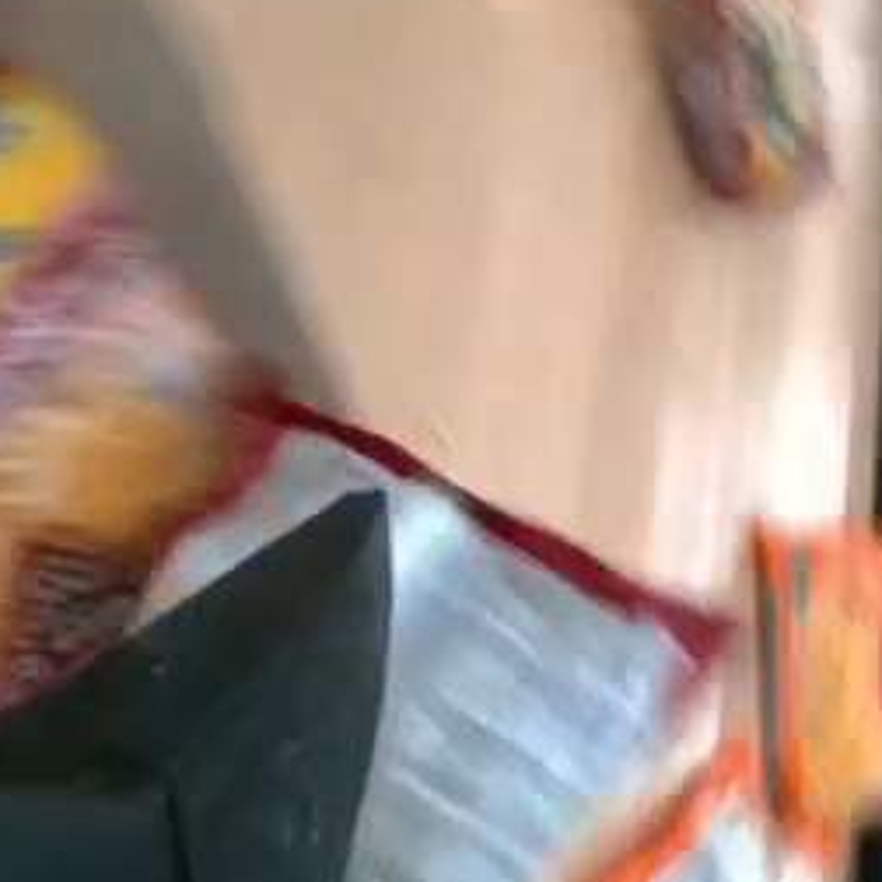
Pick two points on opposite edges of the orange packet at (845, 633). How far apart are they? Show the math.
Real size ≈ 12.8 cm
Endpoints: (838, 528), (858, 821)
Size in pixels = √((858 − 838)² + (821 − 528)²) = 294 px
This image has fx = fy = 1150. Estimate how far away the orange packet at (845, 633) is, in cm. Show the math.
Depth = focal length × real size / size in pixels = 1150 × 12.8 / 294 = 50.1 cm
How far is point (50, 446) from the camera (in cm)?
20.6
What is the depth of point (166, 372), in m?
0.223
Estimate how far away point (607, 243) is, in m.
0.453
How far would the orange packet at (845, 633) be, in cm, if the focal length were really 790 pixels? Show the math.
Depth = focal length × real size / size in pixels = 790 × 12.8 / 294 = 34.4 cm
